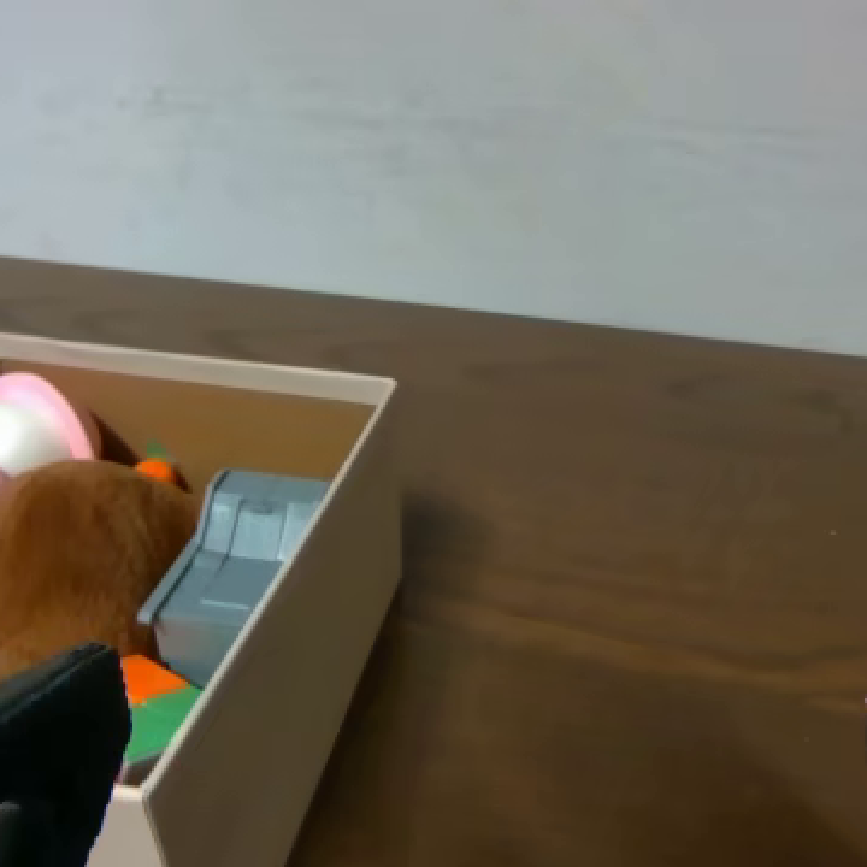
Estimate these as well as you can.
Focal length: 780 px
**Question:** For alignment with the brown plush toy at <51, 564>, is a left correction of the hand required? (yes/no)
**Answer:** yes

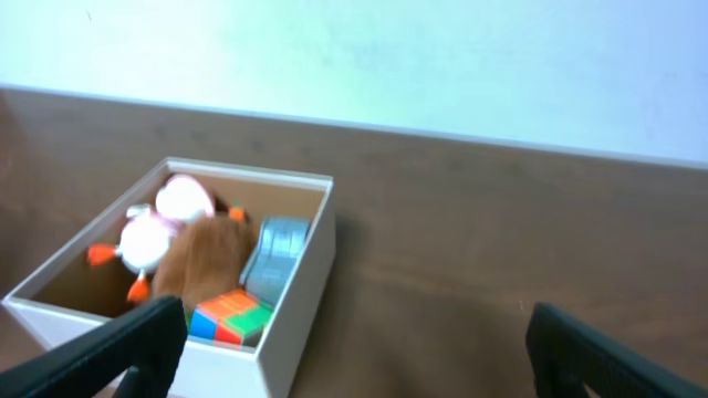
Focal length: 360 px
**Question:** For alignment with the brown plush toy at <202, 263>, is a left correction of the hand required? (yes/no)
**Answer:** yes

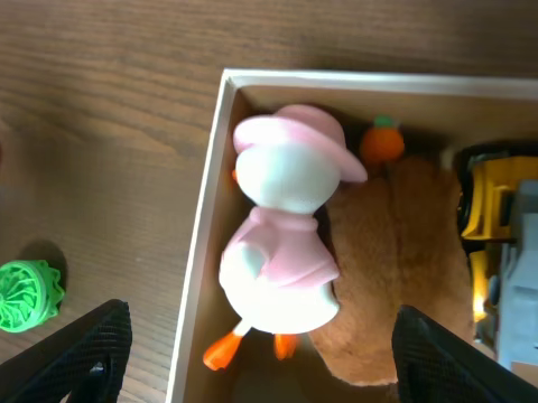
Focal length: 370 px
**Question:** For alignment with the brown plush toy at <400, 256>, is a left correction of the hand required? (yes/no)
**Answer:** no

